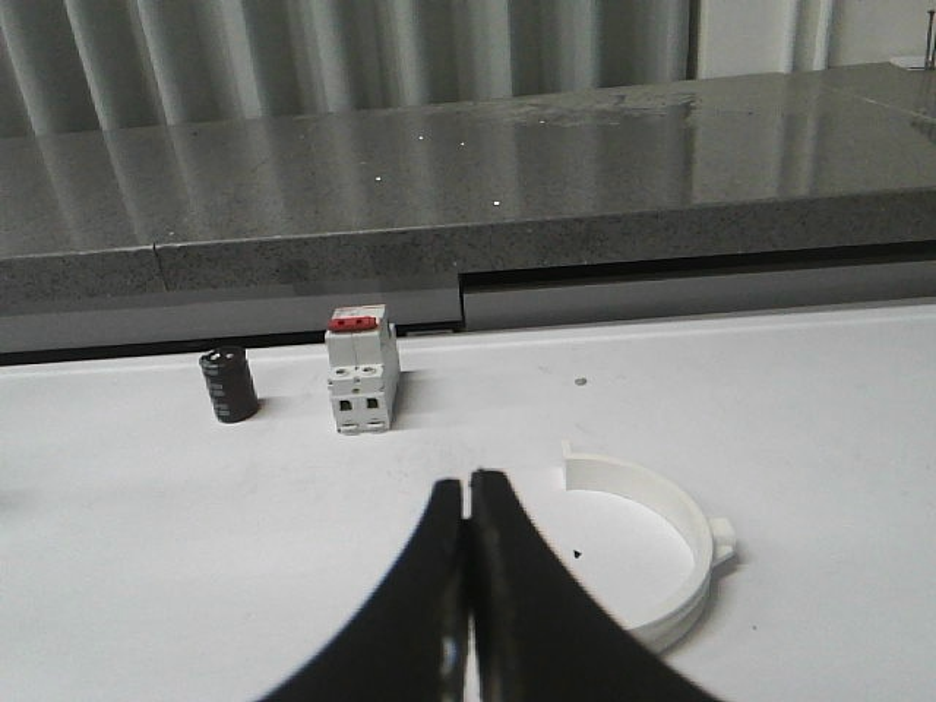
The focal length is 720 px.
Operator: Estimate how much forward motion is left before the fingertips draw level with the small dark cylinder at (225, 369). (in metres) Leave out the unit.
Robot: 0.343
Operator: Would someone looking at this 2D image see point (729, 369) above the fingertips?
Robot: yes
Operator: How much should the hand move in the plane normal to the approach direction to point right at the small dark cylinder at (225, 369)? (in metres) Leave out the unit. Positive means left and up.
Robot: [0.164, -0.120]
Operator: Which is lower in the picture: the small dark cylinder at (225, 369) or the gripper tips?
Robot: the gripper tips
